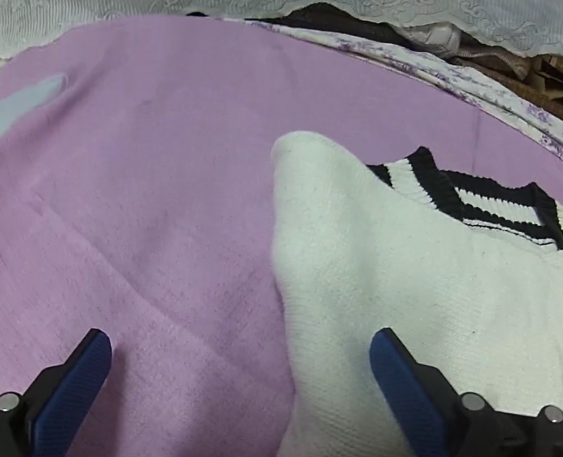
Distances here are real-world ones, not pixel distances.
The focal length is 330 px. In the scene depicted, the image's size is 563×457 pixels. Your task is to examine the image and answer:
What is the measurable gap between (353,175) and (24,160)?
0.218 metres

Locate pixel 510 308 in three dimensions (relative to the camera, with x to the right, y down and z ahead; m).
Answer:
(0.113, 0.037, 0.131)

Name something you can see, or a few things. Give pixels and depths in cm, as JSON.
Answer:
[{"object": "white sweater", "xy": [435, 298], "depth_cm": 13.1}, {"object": "purple blanket", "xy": [115, 238], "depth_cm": 14.6}]

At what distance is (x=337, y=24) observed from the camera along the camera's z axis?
0.488 meters

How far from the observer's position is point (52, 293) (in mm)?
118

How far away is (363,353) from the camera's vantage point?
0.359 feet

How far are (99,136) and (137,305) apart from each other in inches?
5.78

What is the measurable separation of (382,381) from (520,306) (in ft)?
0.313

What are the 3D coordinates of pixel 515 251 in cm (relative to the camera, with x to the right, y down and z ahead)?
(13.9, 1.2, 16.0)

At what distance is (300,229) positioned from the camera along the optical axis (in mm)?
137

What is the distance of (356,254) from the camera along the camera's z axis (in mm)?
134

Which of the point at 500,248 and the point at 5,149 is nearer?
the point at 500,248

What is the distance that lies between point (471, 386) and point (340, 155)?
12.5 centimetres

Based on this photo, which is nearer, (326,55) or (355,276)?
(355,276)

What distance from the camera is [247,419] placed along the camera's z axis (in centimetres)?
9.9

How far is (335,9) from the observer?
1.565 ft

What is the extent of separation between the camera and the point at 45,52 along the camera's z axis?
1.264 ft

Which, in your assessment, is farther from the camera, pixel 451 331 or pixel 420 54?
pixel 420 54
